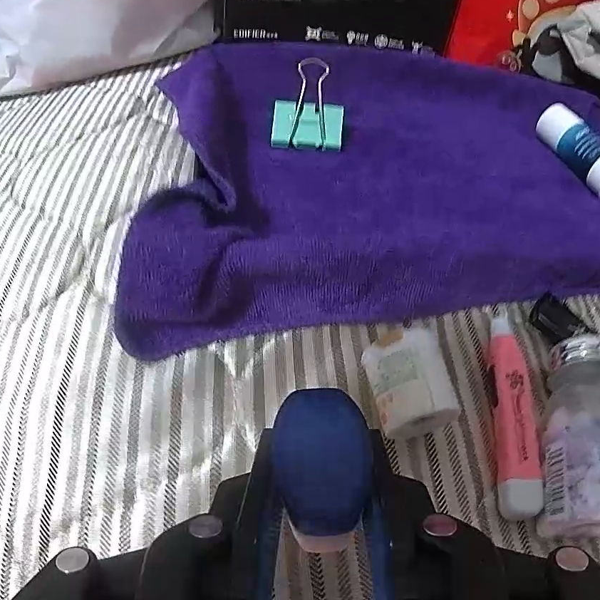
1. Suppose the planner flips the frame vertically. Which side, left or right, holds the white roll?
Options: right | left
right
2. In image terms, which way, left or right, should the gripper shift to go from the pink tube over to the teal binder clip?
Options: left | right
left
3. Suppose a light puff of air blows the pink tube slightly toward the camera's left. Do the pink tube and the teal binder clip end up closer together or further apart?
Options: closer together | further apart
closer together
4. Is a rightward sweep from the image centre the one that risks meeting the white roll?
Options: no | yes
yes
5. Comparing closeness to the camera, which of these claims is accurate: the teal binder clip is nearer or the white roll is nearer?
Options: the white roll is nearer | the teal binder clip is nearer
the white roll is nearer
